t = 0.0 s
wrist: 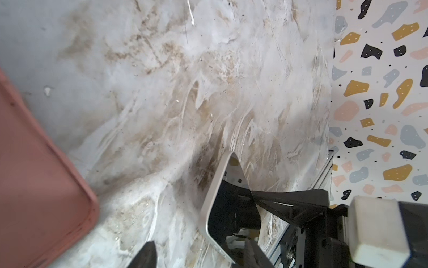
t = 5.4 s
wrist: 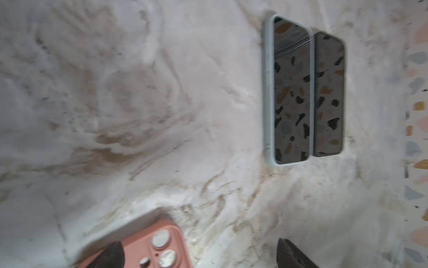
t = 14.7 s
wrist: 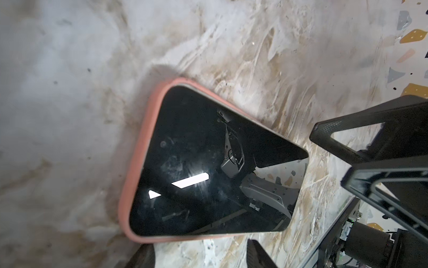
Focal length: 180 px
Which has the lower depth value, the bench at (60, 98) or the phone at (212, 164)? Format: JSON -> {"estimate": "bench"}
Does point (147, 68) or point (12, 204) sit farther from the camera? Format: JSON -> {"estimate": "point (147, 68)"}
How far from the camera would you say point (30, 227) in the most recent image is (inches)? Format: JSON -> {"estimate_in": 2.3}
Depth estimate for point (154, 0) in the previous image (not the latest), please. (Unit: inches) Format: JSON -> {"estimate_in": 5.6}
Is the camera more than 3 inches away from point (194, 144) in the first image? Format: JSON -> {"estimate": true}
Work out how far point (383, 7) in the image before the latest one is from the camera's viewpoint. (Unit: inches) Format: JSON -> {"estimate_in": 15.7}
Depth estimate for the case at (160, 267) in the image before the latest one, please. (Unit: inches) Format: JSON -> {"estimate_in": 5.2}
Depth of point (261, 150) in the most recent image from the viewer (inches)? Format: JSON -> {"estimate_in": 5.0}
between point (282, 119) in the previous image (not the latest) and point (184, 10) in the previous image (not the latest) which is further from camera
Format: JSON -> {"estimate": "point (282, 119) in the previous image (not the latest)"}
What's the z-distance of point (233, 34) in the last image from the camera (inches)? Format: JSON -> {"estimate_in": 4.6}
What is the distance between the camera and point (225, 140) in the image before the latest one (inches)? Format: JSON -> {"estimate_in": 6.8}
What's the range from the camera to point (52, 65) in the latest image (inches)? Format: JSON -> {"estimate_in": 2.4}
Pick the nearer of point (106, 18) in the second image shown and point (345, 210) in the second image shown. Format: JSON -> {"estimate": "point (106, 18) in the second image shown"}
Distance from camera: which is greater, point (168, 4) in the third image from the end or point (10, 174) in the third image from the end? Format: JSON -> {"estimate": "point (168, 4) in the third image from the end"}
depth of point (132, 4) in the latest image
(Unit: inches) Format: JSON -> {"estimate_in": 3.0}
